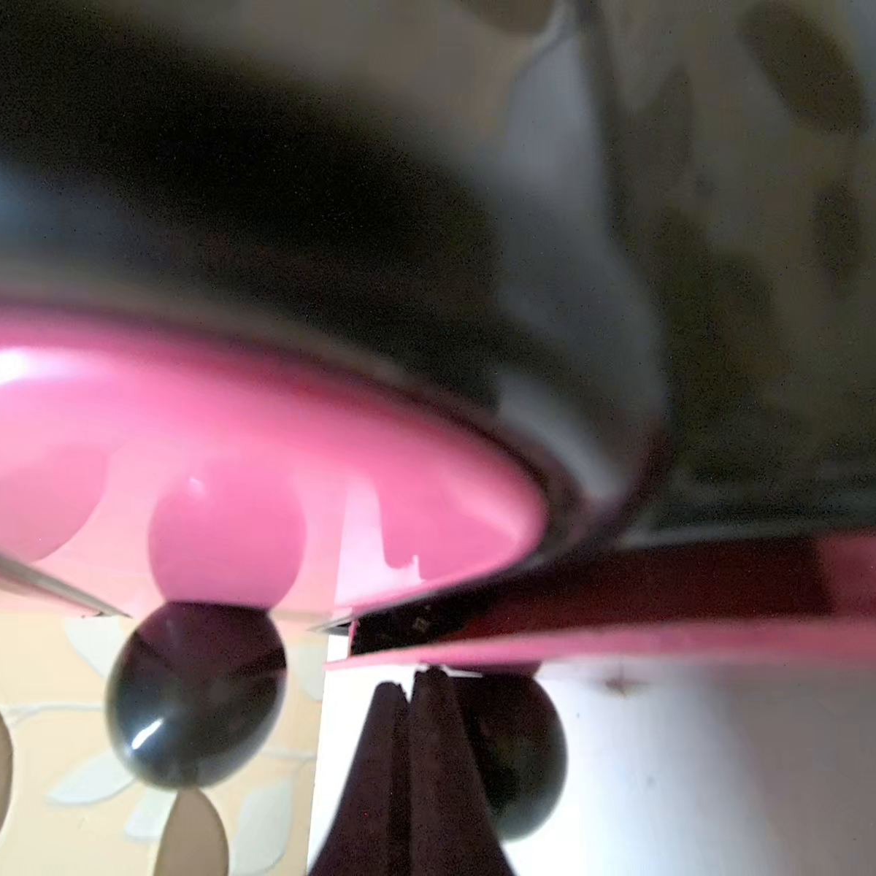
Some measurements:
Prompt: Measure the width of the round black knob near <195, 695> from the image. In mm, please. Leave out the unit.
Response: 29

Prompt: How far away from the viewer does the round black knob near <195, 695> sit? In mm, please. Leave out the unit.
Response: 78

